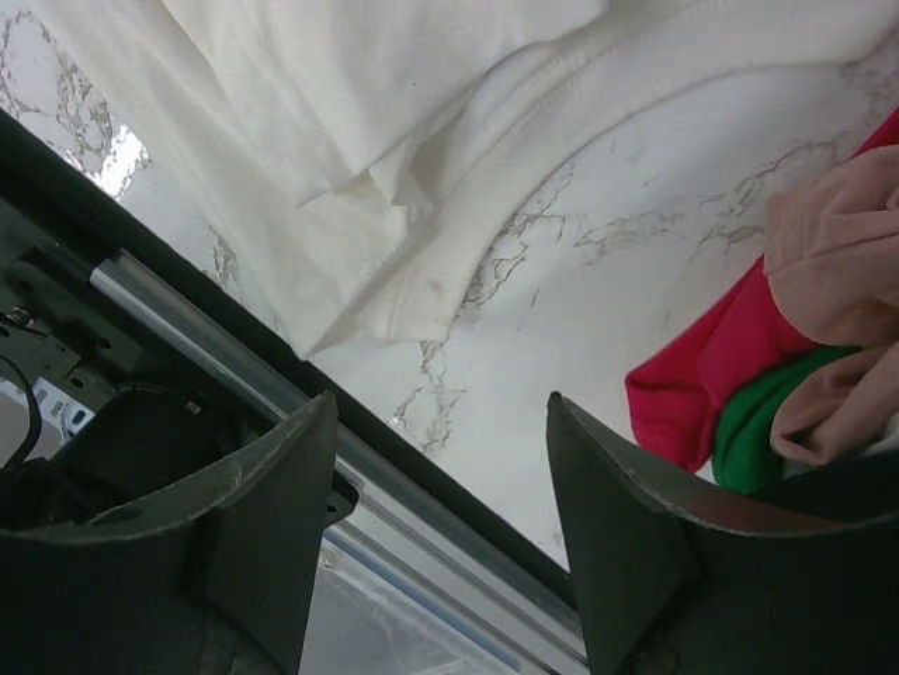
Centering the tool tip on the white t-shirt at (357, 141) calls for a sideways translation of 2.5cm to the left.
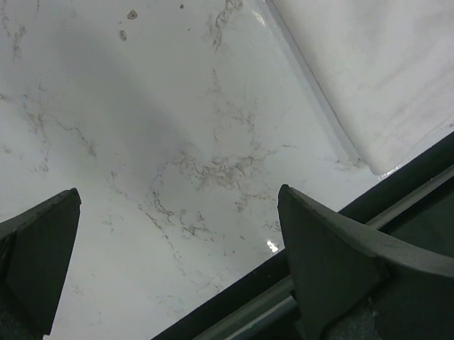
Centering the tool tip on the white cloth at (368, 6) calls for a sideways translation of 10.7cm to the right.
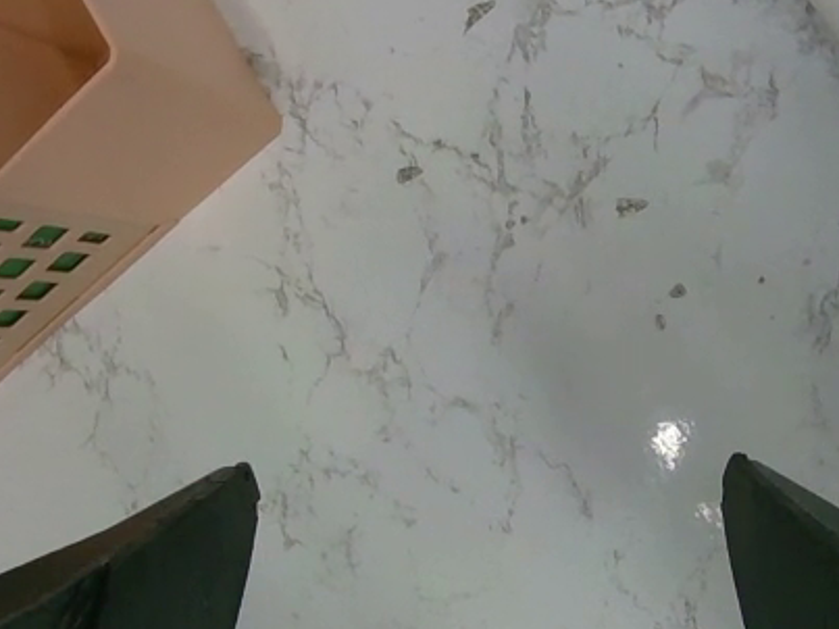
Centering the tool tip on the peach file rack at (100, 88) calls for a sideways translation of 11.9cm to the left.
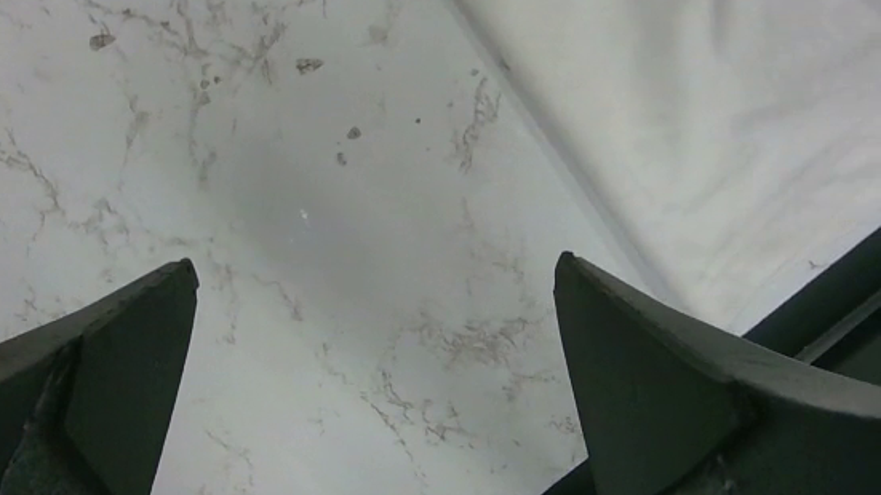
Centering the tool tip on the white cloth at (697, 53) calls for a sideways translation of 13.6cm to the right.
